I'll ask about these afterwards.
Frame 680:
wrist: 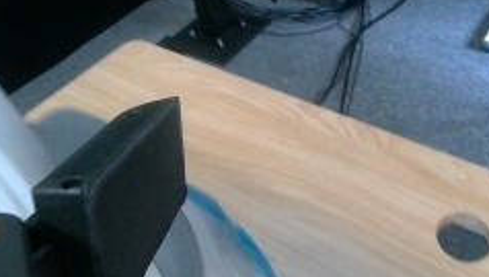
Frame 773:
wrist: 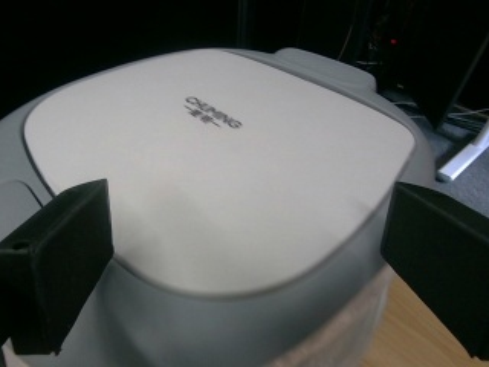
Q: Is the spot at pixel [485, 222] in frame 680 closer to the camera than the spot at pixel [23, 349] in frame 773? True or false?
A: false
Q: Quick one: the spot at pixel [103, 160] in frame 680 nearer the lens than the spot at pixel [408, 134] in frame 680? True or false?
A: true
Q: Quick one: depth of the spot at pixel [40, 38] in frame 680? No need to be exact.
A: ~1.4 m
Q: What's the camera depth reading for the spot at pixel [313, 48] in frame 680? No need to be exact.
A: ~1.6 m
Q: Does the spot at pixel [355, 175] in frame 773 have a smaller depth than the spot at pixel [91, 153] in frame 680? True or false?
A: false
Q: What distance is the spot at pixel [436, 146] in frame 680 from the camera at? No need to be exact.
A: ~1.2 m
